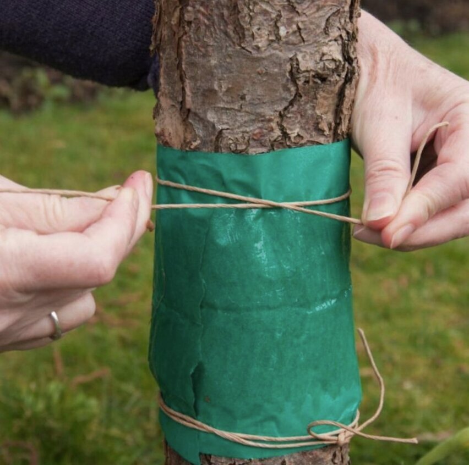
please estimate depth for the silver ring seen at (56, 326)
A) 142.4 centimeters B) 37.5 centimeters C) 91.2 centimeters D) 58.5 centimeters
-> D
